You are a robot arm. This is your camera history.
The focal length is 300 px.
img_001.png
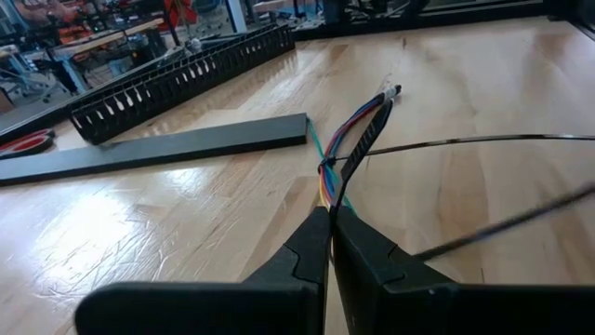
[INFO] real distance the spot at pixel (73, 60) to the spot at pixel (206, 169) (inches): 151.3
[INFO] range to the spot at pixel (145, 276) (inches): 7.3
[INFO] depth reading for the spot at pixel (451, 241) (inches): 6.6
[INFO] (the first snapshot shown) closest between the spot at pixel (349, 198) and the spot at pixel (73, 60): spot at pixel (349, 198)
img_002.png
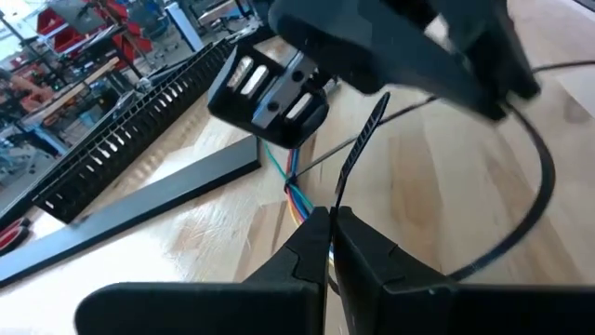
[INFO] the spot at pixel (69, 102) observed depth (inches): 127.6
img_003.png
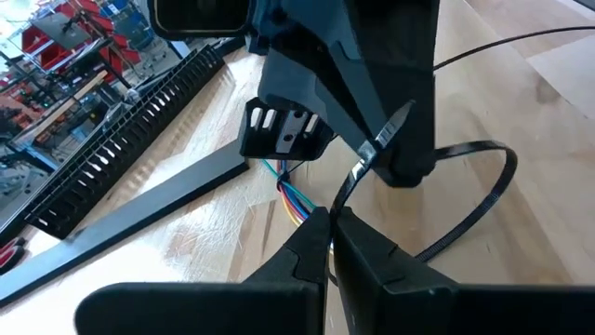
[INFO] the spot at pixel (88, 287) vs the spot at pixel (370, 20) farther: spot at pixel (88, 287)
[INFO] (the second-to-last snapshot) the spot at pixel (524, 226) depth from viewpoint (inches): 5.7
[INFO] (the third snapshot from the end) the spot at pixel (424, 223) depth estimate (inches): 7.1
